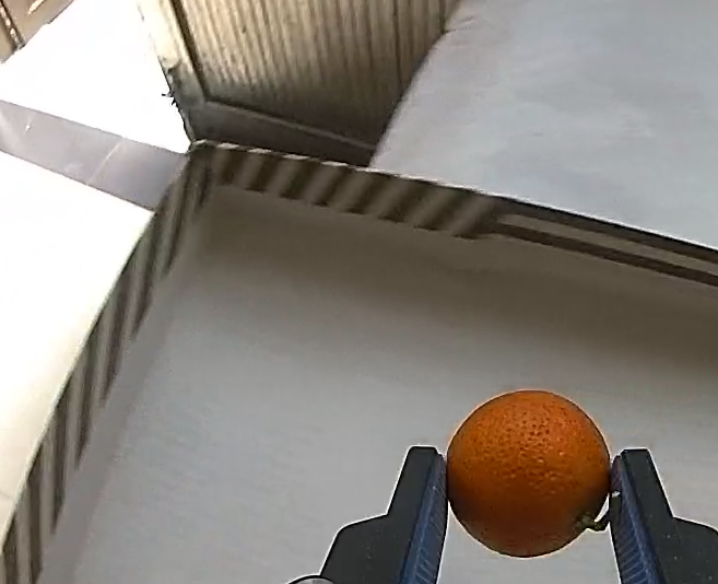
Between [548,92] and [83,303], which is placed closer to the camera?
[548,92]

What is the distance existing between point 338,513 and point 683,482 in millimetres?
96

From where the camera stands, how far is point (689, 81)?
243 mm

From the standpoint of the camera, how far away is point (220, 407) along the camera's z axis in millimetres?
196

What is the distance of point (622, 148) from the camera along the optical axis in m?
0.229

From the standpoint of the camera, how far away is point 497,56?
0.868 feet

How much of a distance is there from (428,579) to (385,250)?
0.424ft

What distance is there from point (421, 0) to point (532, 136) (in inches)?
25.22

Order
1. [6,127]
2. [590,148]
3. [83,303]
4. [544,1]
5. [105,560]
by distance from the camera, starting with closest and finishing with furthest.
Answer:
[105,560], [590,148], [544,1], [83,303], [6,127]

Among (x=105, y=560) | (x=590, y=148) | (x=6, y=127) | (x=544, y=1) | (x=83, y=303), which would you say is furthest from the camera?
(x=6, y=127)

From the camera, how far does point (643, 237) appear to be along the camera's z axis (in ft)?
0.566

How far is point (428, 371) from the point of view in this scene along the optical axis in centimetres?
19.3

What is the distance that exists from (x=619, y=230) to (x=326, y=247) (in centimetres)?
9.1

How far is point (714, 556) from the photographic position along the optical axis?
3.04 inches

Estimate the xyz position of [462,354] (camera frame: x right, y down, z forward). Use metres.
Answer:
(0.030, 0.018, 0.194)

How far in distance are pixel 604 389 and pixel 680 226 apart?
0.070 metres

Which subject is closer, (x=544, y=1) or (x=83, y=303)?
(x=544, y=1)

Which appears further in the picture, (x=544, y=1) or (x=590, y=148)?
(x=544, y=1)

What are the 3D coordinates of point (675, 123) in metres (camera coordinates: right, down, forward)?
(0.119, -0.067, 0.233)

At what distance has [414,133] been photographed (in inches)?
9.98

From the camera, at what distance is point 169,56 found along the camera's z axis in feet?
3.708

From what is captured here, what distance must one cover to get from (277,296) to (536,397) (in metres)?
0.112

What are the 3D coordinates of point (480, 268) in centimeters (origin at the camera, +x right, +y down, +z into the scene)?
(3.7, -0.7, 20.4)
